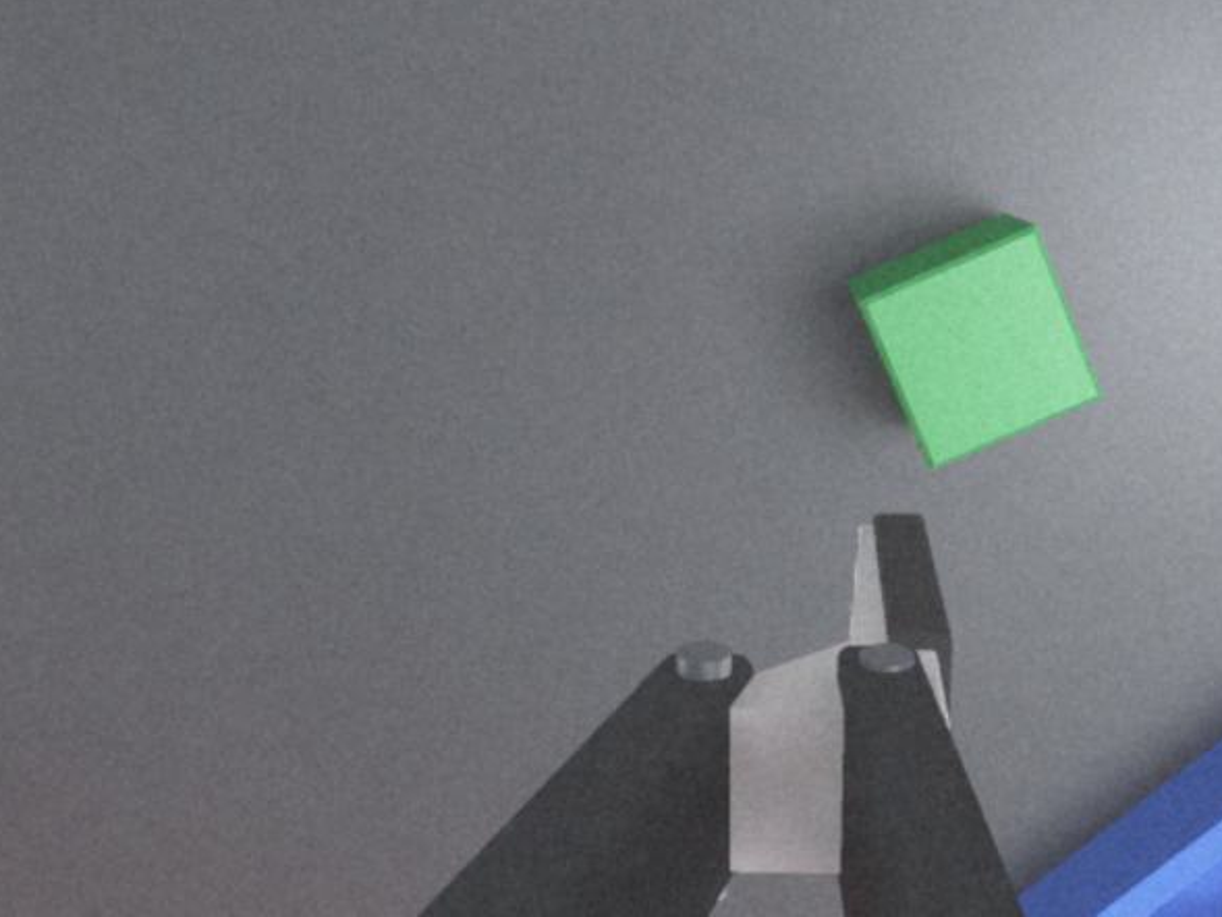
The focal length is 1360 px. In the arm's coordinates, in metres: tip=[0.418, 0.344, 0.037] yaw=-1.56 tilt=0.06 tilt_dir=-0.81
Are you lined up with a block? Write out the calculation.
Block: at (976, 337)
Going straight down, the gripper lands at: (962, 395)
Offset right in the image ≈ 0.002 m
Offset up in the image ≈ 0.011 m
Image right, in the arm's axes = (cos(yaw), sin(yaw)) = (cos(-1.56), sin(-1.56)) = (0.011, -1.000)
Image up, in the arm's axes = (-sin(yaw), cos(yaw)) = (1.000, 0.011)
Move = offset right × image right + offset up × image up = 0.002 × (0.011, -1.000) + 0.011 × (1.000, 0.011) = (0.011, -0.002) m
New position = tip + move = (0.418, 0.344) + (0.011, -0.002) = (0.429, 0.342) m
Length of the move = √(0.011² + (-0.002)²) = 0.011 m
Lined up (within 0.02 m)? 0.011 < 0.02, so yes
